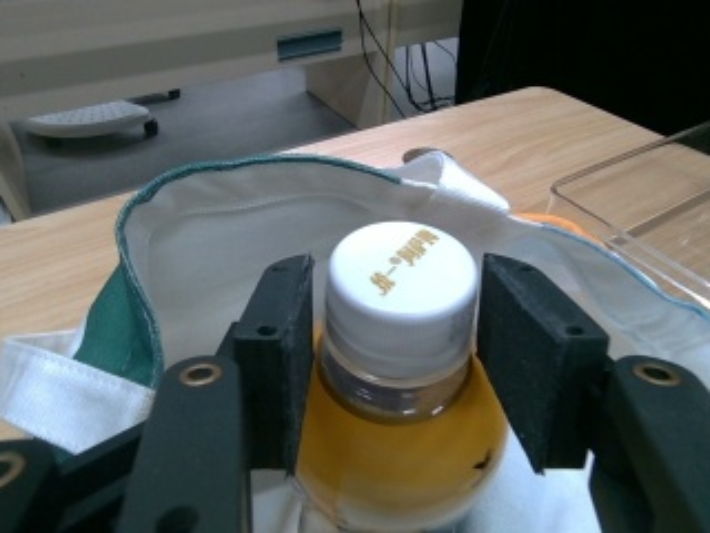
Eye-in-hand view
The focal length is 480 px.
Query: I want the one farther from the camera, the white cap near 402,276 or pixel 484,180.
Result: pixel 484,180
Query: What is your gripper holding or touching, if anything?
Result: My fingers are closed around a bottle with a white cap.
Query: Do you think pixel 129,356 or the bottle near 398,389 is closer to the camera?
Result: the bottle near 398,389
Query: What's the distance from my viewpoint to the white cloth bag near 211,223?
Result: 16.3 centimeters
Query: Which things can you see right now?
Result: I can see a bottle with a white cap, a white and green fabric bag, a clear plastic container, a wooden table, black cables and a pale object on casters.
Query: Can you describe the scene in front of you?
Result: I see a white-capped bottle with a yellow-orange body between my black gripper fingers, with an open white and green fabric bag around it. The bag is on a light wood table, with a clear plastic container to the right. Behind the table are a pale desk panel, some black cables and a grey floor.
